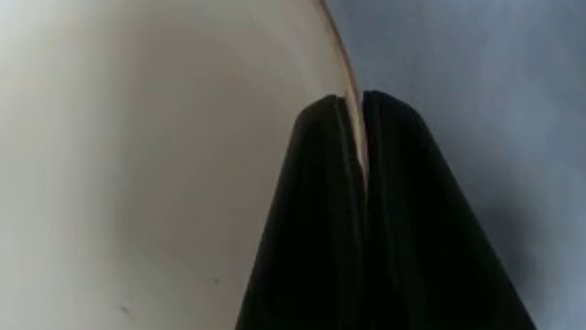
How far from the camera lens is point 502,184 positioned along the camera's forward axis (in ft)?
2.401

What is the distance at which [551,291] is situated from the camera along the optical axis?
73.1cm

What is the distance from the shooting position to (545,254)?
0.728 metres

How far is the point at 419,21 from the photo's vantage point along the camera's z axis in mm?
743

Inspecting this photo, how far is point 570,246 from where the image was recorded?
0.717m

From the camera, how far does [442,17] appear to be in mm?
732

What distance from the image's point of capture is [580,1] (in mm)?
671

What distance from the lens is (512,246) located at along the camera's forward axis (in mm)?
732
